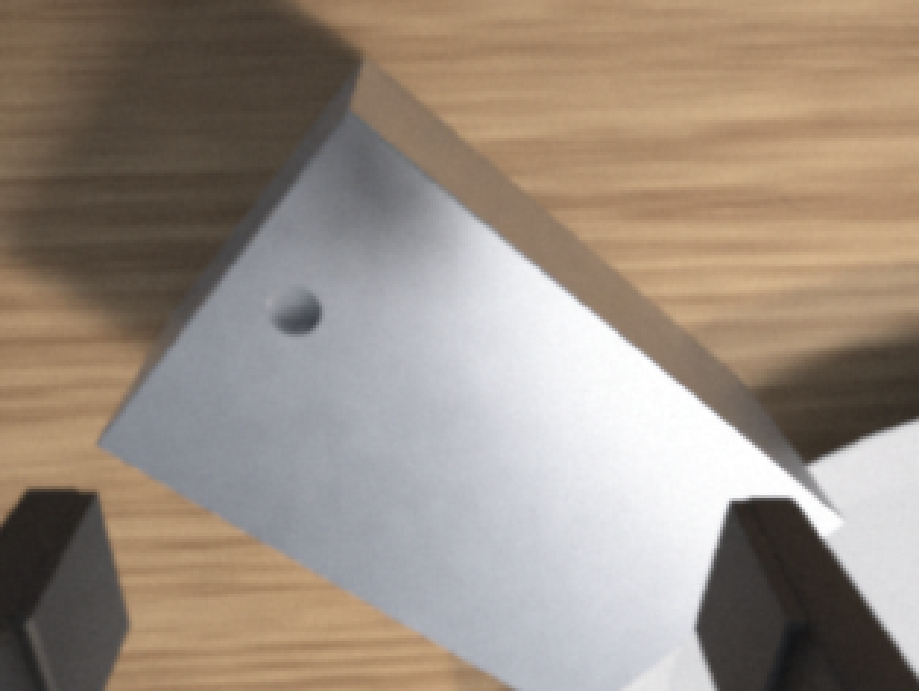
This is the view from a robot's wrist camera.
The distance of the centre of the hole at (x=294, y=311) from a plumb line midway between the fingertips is 2.3 centimetres.
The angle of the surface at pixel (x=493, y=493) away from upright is 90 deg.
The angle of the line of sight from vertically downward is 26 deg.
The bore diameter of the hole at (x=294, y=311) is 1.0 centimetres.
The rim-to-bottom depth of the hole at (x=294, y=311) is 0.6 centimetres.
